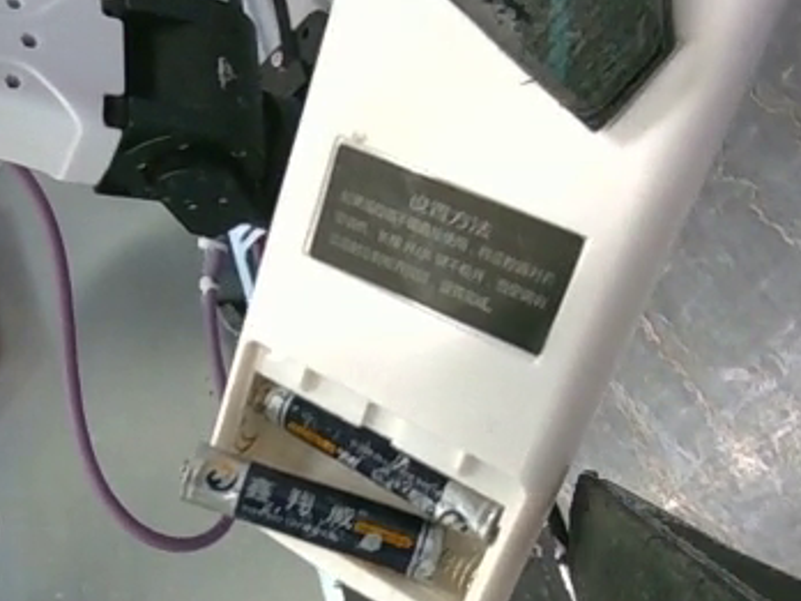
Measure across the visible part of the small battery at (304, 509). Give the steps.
Real size ≈ 4.3 cm
Edge pixels: (184, 469), (441, 556)
Size in the image = √((441 − 184)² + (556 − 469)²) = 271 px
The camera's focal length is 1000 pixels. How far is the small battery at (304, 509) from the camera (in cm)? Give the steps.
Depth = focal length × real size ÷ size in the image = 1000 × 4.3 ÷ 271 = 15.9 cm
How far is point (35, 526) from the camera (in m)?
0.690
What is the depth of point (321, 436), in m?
0.157
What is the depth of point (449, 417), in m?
0.140
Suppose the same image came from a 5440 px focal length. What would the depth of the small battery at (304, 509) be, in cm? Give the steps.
Depth = focal length × real size ÷ size in the image = 5440 × 4.3 ÷ 271 = 86.3 cm
